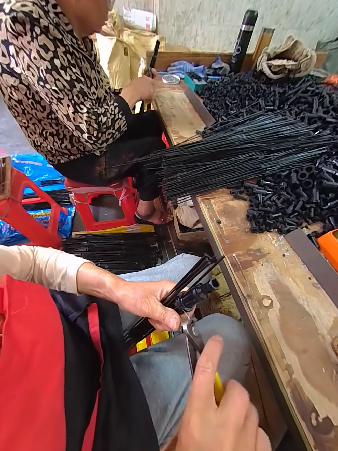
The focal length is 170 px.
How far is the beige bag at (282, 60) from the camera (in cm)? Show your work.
Edges: (258, 58), (316, 58)
Real span ~ 28.3 cm
Apparent span = 316 - 258 = 58 px
Depth = focal length * real span / apparent span = 170 * 28.3 / 58 = 82.9 cm
